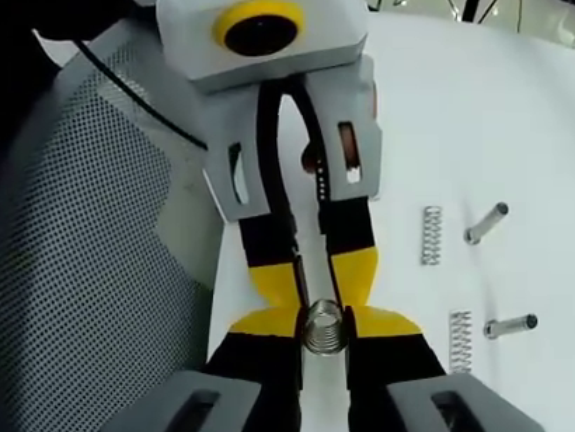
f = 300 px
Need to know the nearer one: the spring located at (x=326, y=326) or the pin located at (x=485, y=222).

the spring

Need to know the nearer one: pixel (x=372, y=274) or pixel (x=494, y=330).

pixel (x=372, y=274)

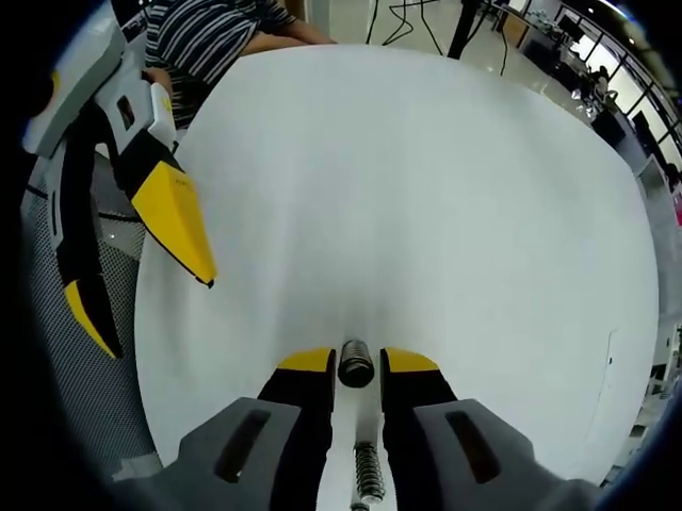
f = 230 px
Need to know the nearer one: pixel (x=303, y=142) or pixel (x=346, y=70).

pixel (x=303, y=142)

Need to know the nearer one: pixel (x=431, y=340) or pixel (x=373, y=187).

pixel (x=431, y=340)

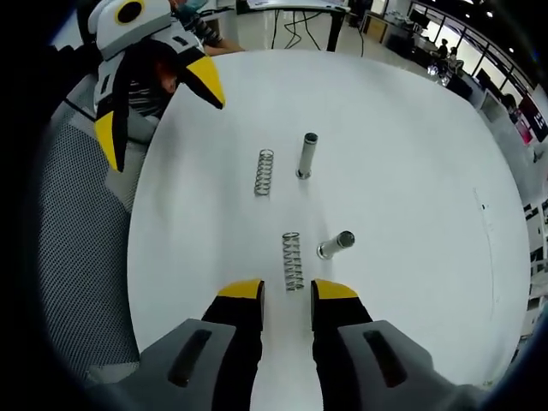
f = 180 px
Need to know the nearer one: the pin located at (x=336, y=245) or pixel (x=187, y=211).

the pin located at (x=336, y=245)

